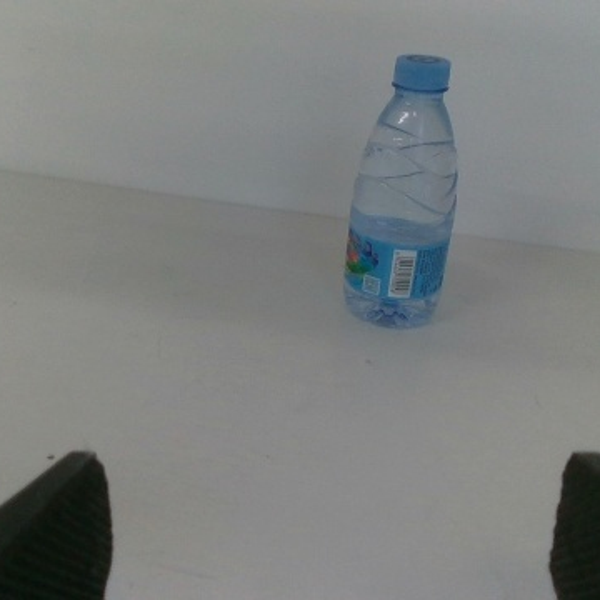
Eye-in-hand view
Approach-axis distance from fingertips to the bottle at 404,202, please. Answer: Approx. 346mm.
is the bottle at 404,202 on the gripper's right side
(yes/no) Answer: Yes
